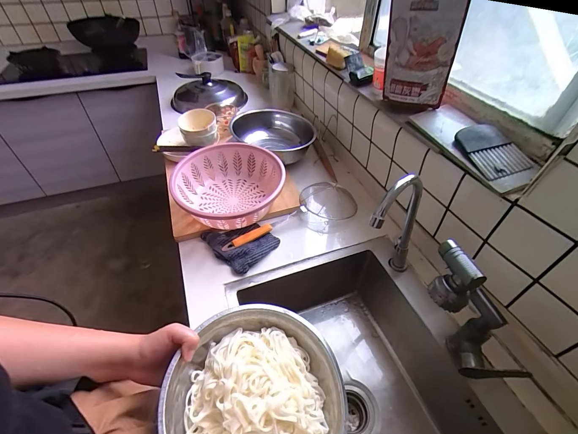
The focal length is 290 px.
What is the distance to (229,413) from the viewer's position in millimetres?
334

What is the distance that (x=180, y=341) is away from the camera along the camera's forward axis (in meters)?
0.366

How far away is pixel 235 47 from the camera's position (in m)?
1.572

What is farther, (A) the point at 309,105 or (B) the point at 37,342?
(A) the point at 309,105

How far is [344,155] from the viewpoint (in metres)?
1.027

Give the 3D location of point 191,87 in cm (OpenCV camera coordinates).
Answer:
(-47.8, -63.4, 141.4)

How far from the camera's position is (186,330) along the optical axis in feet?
1.224

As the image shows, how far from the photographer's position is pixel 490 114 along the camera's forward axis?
61.3cm

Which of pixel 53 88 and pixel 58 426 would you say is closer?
pixel 58 426

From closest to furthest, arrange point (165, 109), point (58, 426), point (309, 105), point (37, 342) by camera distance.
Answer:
point (58, 426), point (37, 342), point (309, 105), point (165, 109)

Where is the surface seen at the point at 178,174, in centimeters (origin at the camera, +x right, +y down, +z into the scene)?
(-30.3, -11.6, 79.3)

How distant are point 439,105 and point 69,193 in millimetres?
2380

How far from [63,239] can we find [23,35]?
137.7cm

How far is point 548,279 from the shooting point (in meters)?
0.489

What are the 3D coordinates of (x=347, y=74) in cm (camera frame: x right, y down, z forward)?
(18.4, -44.6, 90.1)

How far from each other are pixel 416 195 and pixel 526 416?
43.1 centimetres

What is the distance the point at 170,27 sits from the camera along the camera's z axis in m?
2.076

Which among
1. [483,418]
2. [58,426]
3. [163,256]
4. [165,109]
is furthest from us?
[163,256]

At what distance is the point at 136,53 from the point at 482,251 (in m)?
2.250

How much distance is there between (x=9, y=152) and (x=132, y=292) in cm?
115.3

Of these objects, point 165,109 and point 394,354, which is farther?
point 165,109

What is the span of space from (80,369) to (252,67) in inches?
62.85

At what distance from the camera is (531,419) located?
50.3 cm
